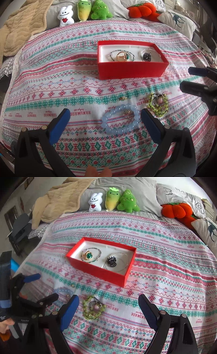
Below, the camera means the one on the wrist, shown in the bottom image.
For the black hair clip at pixel (111, 261), the width is 23 mm.
The patterned bedspread at pixel (169, 272) lies at a distance from the black hair clip at pixel (111, 261) of about 181 mm.
The distance between the lens and the green stone at pixel (88, 256) is 215 mm.
